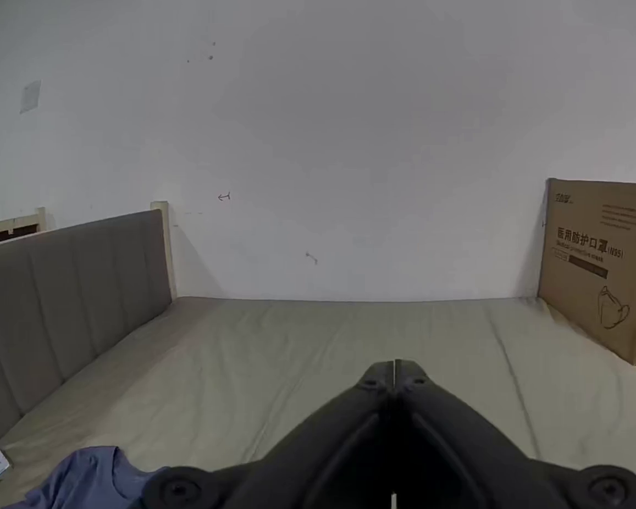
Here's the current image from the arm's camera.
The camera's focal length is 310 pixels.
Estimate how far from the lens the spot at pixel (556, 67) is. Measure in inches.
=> About 33.1 inches.
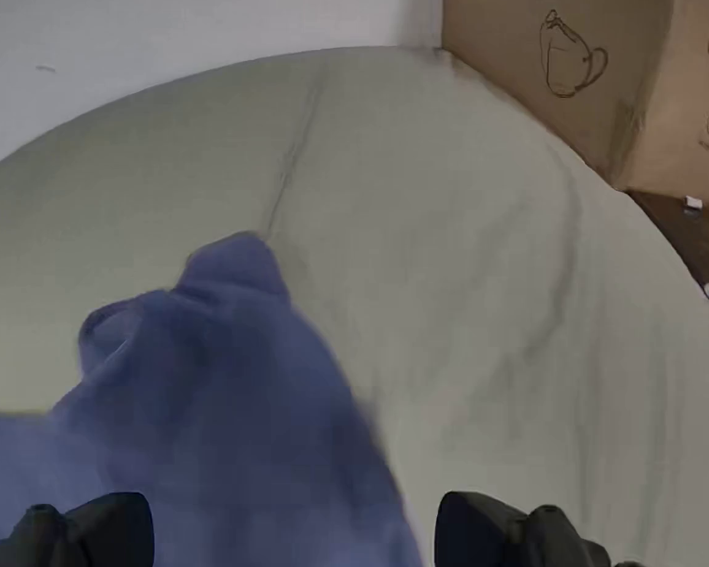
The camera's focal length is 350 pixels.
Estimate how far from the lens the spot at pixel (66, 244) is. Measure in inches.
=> About 11.0 inches.
